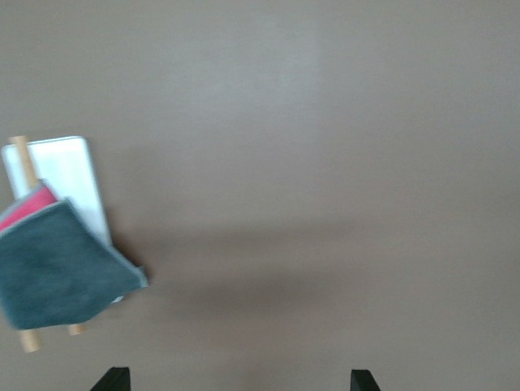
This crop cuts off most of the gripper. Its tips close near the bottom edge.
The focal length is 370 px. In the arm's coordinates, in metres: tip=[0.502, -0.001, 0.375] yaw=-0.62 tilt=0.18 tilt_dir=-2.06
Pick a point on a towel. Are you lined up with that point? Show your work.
Towel: at (51, 271)
Going straight down, the gripper lands at: (252, 209)
Gap right in the picture ≈ -0.231 m
Gap up in the picture ≈ -0.045 m
Picture right, in the arm's axes = (cos(yaw), sin(yaw)) = (cos(-0.62), sin(-0.62)) = (0.814, -0.581)
Picture up, in the arm's axes = (-sin(yaw), cos(yaw)) = (0.581, 0.814)
Move = gap right × picture right + gap up × picture up = -0.231 × (0.814, -0.581) + (-0.045) × (0.581, 0.814) = (-0.214, 0.098) m
Target = tip + move = (0.502, -0.001) + (-0.214, 0.098) = (0.288, 0.097) m
Length of the move = √((-0.214)² + 0.098²) = 0.235 m
Lined up (within 0.02 m)? 0.235 ≥ 0.02, so no
